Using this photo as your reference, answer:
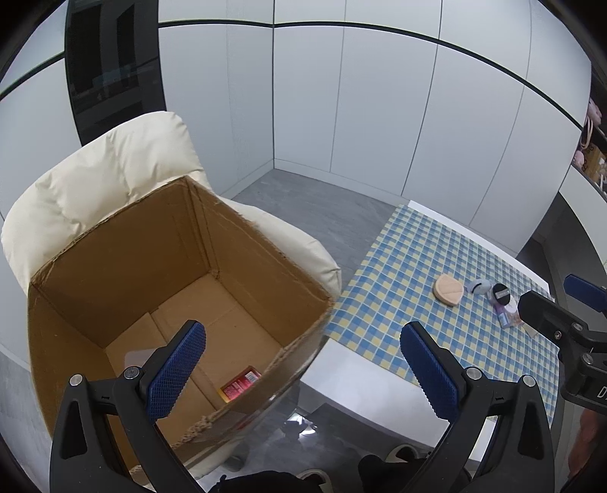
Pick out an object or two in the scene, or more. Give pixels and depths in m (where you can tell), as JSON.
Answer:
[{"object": "cream armchair", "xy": [110, 167], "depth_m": 0.335}, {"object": "open cardboard box", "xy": [125, 266], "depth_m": 0.277}, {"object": "small red packet", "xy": [241, 386]}]

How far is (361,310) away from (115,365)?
0.449 metres

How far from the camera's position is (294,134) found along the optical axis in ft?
4.369

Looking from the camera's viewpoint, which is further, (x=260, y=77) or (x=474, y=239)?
(x=260, y=77)

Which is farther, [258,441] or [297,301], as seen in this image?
[258,441]

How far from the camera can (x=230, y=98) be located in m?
0.936

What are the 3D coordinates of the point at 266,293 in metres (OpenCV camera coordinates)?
(-0.046, 0.049, 0.300)

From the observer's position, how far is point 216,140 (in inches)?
39.69

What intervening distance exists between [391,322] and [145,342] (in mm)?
422

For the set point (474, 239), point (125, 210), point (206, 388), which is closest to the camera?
point (125, 210)

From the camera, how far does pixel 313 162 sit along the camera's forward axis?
1414mm

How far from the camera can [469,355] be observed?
296 millimetres

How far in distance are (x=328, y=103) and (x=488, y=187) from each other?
3.272ft

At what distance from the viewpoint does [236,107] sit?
100.9 centimetres

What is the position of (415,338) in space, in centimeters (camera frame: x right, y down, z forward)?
(5.0, 3.7, 9.0)

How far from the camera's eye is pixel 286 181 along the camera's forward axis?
1.469 meters

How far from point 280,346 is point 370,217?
1040 mm

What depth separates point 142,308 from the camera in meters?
0.342
